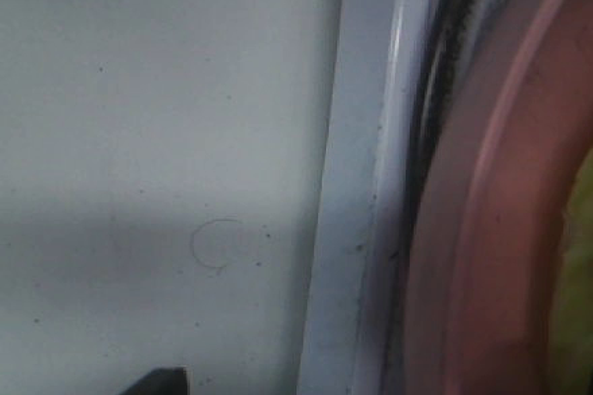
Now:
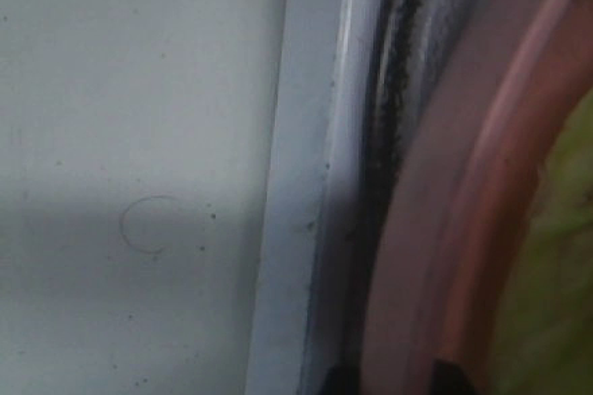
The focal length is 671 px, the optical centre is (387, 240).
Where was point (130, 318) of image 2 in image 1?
[197, 325]
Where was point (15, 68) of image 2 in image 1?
[107, 110]
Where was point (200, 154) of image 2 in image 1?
[258, 181]
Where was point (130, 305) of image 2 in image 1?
[197, 313]
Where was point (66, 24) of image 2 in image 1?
[150, 72]
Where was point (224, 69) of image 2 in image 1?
[280, 107]
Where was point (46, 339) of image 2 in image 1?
[127, 342]
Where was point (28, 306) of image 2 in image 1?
[113, 314]
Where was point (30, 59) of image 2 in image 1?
[119, 102]
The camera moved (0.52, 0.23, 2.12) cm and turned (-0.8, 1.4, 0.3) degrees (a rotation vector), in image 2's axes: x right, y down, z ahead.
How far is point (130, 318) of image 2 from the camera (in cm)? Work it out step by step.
In image 1: (197, 325)
Lens distortion: small
Without the rotation = (197, 325) rotated by (0.8, -1.4, -0.3) degrees = (180, 317)
Shift in x = 180 - 130 = 50 px
Pixels from centre = 180 - 387 = -207 px
Depth = (focal length × move right - pixels from centre × move ahead) / shift = (671 × 0.52 - (-207) × 2.12) / 50 = (348.92 - (-438.84)) / 50 = 787.76 / 50 = 15.8 cm
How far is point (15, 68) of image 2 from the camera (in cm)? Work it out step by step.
In image 1: (107, 110)
Lens distortion: small
Without the rotation = (107, 110) rotated by (0.8, -1.4, -0.3) degrees = (86, 100)
Shift in x = 86 - 15 = 71 px
Pixels from centre = 86 - 387 = -301 px
Depth = (focal length × move right - pixels from centre × move ahead) / shift = (671 × 0.52 - (-301) × 2.12) / 71 = (348.92 - (-638.12)) / 71 = 987.04 / 71 = 13.9 cm
